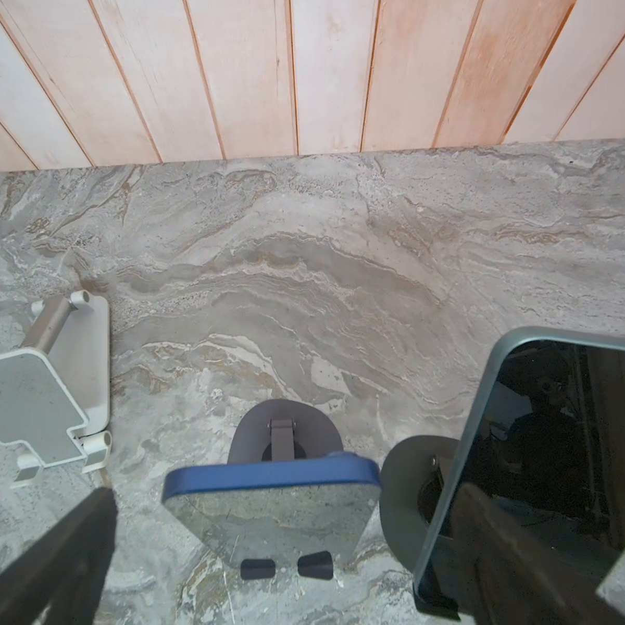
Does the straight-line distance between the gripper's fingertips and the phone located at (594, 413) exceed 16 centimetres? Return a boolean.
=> False
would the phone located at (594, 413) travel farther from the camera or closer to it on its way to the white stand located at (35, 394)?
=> Farther.
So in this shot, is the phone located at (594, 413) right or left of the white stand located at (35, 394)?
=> Right.
